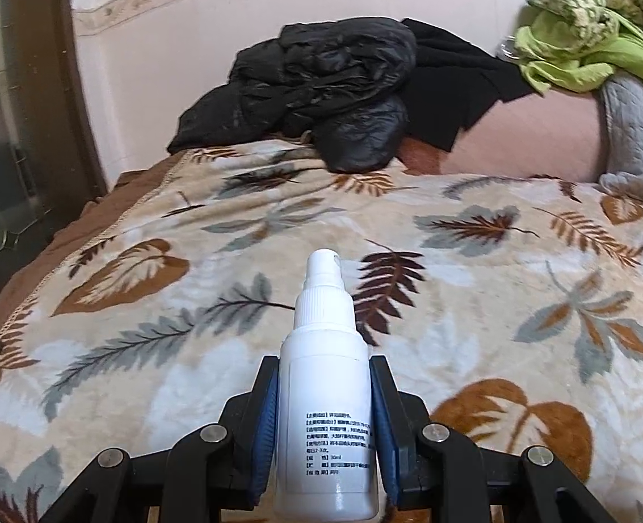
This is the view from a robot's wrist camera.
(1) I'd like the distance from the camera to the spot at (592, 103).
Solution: Along the camera's viewing axis, the spot at (592, 103) is 0.540 metres out.
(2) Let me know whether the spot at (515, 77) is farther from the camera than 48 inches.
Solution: No
